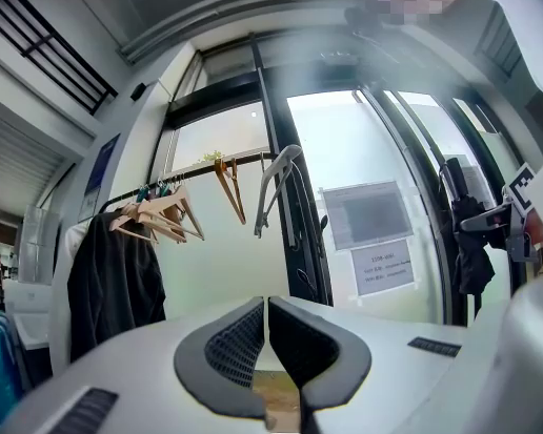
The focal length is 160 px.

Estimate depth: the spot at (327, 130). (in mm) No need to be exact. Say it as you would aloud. eight hundred ninety-two millimetres
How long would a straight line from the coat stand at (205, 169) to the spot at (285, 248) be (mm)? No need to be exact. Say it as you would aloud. four hundred thirty-seven millimetres
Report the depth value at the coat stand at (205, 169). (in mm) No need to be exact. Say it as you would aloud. five hundred thirty-three millimetres
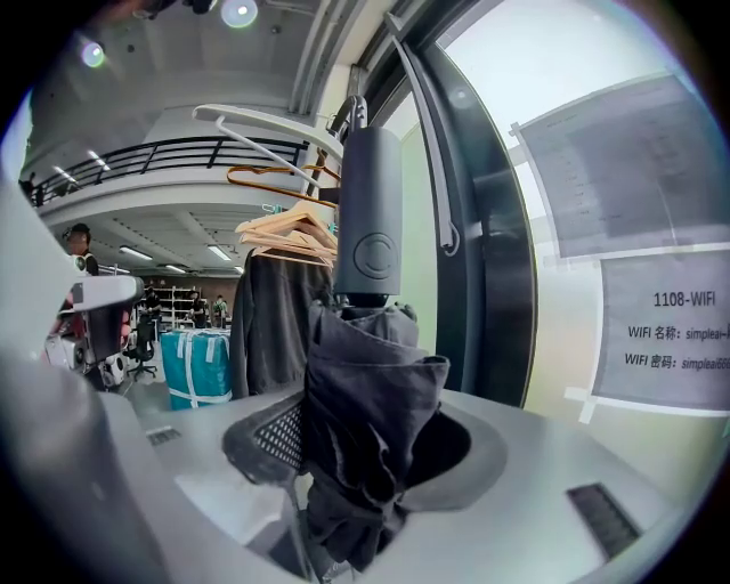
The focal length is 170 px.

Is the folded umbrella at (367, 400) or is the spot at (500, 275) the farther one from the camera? the spot at (500, 275)
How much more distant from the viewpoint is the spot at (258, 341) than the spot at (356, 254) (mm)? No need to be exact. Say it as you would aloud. five hundred sixteen millimetres
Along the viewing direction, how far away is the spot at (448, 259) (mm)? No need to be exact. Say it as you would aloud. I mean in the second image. three hundred twenty-two millimetres
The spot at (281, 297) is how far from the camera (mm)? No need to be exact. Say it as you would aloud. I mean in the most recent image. six hundred eighty millimetres
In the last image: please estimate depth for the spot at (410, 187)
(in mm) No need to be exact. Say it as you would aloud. five hundred eighty millimetres
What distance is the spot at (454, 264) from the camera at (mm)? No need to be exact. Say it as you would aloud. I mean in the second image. three hundred twelve millimetres
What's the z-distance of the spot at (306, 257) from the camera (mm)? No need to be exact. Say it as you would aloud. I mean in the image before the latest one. six hundred twenty millimetres
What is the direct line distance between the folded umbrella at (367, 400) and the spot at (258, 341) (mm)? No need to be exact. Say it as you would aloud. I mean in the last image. six hundred ninety millimetres
